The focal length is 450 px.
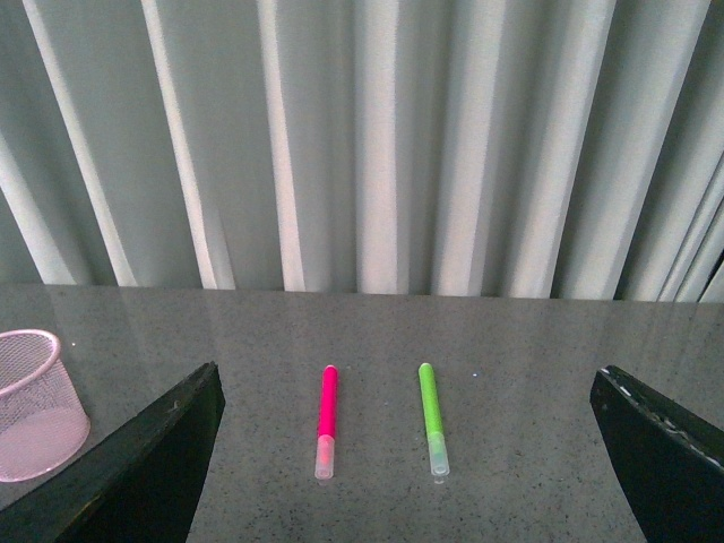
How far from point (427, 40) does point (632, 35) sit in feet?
0.734

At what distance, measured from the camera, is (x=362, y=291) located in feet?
2.251

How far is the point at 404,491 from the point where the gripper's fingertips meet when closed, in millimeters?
317

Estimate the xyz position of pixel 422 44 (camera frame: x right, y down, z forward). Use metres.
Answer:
(0.069, -0.268, 0.517)

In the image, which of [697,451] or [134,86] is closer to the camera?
[697,451]

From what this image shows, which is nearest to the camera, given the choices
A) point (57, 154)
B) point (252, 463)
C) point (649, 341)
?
point (252, 463)

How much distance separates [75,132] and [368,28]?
1.222 ft

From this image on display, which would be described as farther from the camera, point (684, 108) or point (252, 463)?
point (684, 108)

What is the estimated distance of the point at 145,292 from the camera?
2.195ft

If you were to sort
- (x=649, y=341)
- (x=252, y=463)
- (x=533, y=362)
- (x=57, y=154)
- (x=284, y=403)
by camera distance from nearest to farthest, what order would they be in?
(x=252, y=463) < (x=284, y=403) < (x=533, y=362) < (x=649, y=341) < (x=57, y=154)

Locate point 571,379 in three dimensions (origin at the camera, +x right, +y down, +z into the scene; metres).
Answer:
(0.232, 0.114, 0.496)

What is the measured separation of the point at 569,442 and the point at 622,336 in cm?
22.3

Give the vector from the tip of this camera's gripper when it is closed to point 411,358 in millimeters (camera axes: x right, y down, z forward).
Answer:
(49, 73, 430)

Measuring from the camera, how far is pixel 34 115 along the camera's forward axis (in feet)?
1.894

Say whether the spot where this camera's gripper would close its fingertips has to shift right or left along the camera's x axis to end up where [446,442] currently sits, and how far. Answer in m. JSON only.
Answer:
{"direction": "right", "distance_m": 0.070}

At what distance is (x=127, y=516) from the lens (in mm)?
68

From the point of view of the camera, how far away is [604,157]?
555 millimetres

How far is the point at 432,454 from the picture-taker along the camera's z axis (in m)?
0.401

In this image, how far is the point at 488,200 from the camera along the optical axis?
582 mm

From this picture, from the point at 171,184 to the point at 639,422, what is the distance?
654 mm

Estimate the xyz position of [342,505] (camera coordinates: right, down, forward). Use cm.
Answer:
(-1.7, 18.6, 36.5)

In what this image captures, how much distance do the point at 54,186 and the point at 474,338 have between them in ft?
2.001

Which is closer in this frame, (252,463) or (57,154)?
(252,463)

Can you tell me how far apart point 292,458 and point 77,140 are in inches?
18.16

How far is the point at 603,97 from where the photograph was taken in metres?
0.532

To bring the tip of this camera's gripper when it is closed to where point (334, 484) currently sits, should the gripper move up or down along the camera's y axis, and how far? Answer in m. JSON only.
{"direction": "down", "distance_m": 0.154}

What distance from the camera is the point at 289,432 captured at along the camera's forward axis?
0.432m
